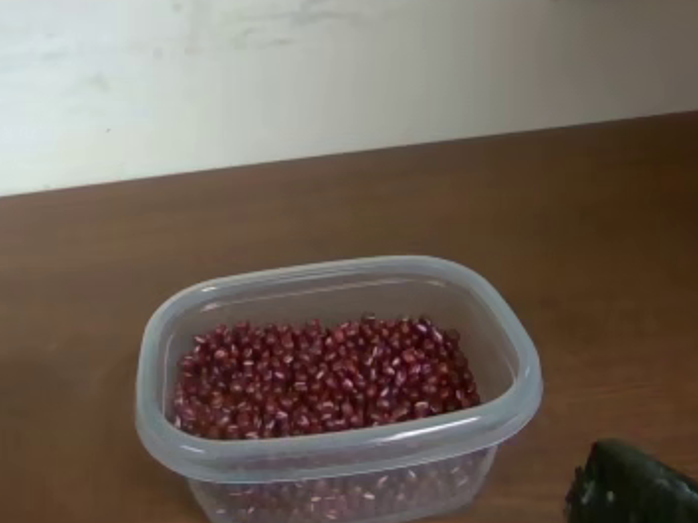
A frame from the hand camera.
The fingertips would draw even with the bowl located at x=413, y=462 after a forward move of 10.1cm.
To be in line with the bowl located at x=413, y=462, the fingertips should slide 4.9cm to the right.
